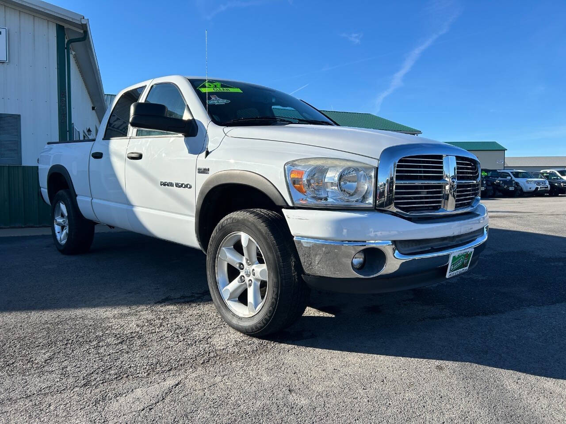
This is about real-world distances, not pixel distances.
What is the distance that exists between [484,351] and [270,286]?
139cm

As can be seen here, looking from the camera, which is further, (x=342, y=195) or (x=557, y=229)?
(x=557, y=229)

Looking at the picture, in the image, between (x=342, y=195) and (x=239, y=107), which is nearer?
(x=342, y=195)

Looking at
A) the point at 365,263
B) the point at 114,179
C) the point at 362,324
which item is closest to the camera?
the point at 365,263

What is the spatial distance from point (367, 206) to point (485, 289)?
2.22m

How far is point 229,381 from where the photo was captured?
7.66 feet

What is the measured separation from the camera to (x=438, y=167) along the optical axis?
2891 mm

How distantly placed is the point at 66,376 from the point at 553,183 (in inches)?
1151

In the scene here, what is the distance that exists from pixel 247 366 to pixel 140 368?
60 cm

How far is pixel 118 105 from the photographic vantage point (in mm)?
4836

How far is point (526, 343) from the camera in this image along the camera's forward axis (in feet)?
9.23

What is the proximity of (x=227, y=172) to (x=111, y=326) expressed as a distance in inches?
54.6

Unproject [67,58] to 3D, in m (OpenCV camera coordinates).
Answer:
(-5.04, -3.59, 10.15)

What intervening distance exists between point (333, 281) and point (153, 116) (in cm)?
190

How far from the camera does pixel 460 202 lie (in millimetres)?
3117

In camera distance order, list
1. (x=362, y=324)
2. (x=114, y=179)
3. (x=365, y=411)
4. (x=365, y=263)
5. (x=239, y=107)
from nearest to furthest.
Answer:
(x=365, y=411) < (x=365, y=263) < (x=362, y=324) < (x=239, y=107) < (x=114, y=179)

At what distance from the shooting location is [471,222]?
3006 millimetres

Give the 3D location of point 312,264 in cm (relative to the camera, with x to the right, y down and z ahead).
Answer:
(17, 31, 253)

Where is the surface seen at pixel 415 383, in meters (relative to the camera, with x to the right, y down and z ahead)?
(0.71, 0.92, 2.32)

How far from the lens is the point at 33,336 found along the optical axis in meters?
2.93

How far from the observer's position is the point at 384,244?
8.07 ft

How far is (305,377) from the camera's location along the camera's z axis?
2377 millimetres

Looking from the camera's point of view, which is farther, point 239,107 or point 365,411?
point 239,107
